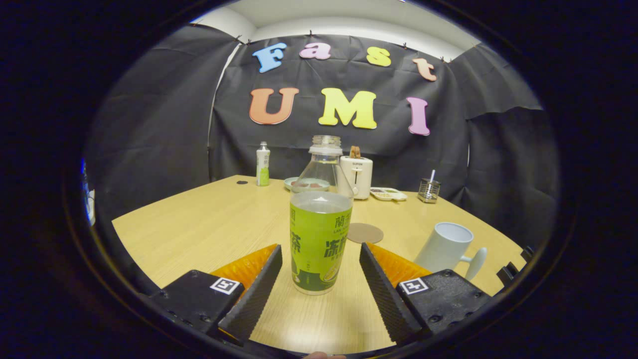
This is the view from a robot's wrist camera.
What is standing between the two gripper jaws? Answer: A bottle with a green label
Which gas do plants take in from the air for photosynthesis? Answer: Carbon dioxide
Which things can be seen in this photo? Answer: A wooden table with bottles, a mug, a toaster, a glass holder and a round coaster, plus gripper jaws and colourful letters on a black curtain.
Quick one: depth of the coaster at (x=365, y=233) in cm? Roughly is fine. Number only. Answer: 34
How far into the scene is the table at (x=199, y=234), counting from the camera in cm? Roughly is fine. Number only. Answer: 25
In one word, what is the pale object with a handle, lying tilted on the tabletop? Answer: Mug
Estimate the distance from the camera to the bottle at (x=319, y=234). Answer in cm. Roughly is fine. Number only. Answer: 14
